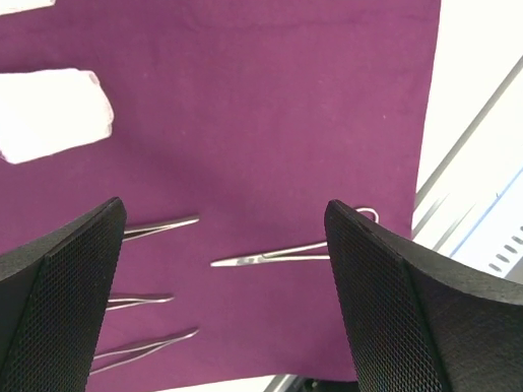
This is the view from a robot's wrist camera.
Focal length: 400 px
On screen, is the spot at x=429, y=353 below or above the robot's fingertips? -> below
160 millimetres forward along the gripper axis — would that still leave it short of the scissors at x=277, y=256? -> no
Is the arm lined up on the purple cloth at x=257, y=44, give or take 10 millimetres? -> no
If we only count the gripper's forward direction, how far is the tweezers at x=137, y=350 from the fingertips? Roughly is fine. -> approx. 11 millimetres
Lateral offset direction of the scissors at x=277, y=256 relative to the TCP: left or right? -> right
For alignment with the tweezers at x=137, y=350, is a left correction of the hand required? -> yes
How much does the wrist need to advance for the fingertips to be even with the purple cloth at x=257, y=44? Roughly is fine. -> approx. 148 millimetres
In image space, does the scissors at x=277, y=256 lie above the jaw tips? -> no
